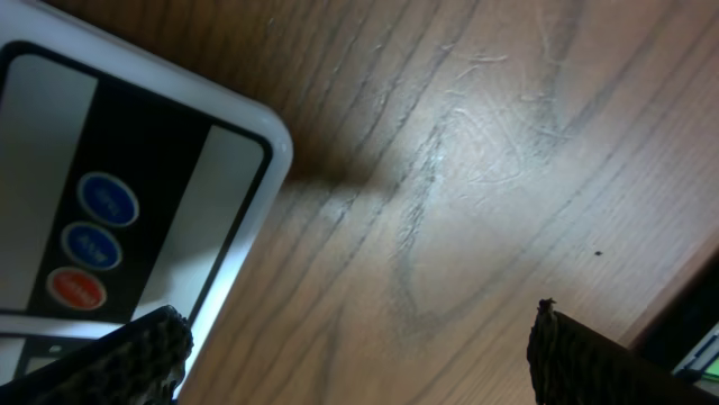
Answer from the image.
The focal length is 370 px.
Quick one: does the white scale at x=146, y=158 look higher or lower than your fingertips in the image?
Higher
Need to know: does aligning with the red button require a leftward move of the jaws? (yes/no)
Yes
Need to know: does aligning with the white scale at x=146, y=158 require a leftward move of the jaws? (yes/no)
Yes
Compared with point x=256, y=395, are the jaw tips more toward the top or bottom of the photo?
Top
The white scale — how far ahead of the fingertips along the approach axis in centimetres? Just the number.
1
